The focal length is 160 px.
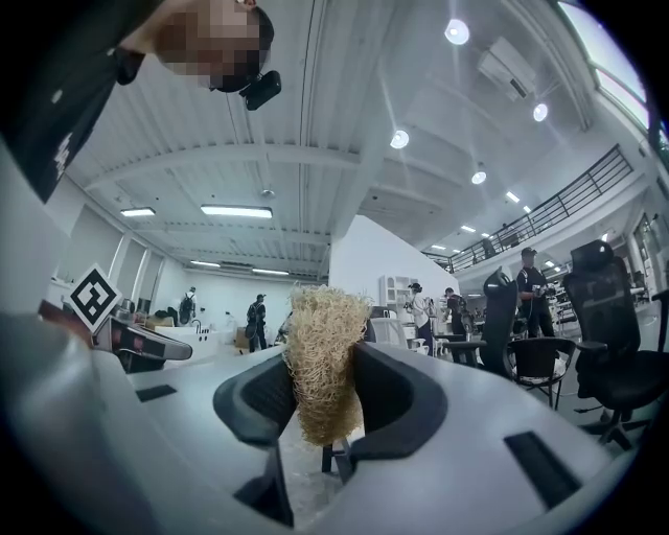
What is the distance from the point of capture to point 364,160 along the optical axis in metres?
1.403

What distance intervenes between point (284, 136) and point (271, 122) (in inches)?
7.98

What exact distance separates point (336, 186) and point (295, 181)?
56.3 cm

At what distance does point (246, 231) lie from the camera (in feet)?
10.361

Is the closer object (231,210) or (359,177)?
(359,177)

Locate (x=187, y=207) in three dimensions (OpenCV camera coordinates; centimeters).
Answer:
(-279.1, -108.9, 235.6)

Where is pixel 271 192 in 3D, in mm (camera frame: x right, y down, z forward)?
(-706, -836, 1719)

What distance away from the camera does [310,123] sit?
1248 millimetres

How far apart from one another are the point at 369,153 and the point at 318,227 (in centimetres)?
189.1

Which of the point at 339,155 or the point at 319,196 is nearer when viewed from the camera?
the point at 339,155

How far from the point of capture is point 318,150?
149.7 cm

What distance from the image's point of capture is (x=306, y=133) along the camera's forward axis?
134.8cm

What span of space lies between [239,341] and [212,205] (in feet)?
14.294

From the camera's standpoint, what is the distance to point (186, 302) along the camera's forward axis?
154.04 inches

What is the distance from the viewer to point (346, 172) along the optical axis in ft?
5.888

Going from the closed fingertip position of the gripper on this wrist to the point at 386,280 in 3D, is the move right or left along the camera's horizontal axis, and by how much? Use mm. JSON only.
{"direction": "right", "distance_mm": 1237}

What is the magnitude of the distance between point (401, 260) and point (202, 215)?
15.538ft

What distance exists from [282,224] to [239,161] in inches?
58.25

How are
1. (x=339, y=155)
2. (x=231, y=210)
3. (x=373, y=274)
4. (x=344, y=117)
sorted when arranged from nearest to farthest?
(x=344, y=117), (x=339, y=155), (x=231, y=210), (x=373, y=274)

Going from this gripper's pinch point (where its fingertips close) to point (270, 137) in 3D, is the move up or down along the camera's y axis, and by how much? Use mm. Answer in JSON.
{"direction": "up", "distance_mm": 1410}

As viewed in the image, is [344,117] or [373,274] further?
[373,274]

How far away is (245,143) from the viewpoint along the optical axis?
1398 millimetres

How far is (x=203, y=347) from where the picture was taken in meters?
2.712

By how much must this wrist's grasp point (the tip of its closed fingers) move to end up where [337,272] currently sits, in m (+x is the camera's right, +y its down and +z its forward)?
(0.113, 0.100, 2.571)

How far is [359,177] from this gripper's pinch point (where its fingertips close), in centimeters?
183.4

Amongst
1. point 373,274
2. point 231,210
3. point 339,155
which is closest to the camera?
point 339,155

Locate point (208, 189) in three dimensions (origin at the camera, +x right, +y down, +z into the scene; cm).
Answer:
(-193.8, -116.8, 200.2)
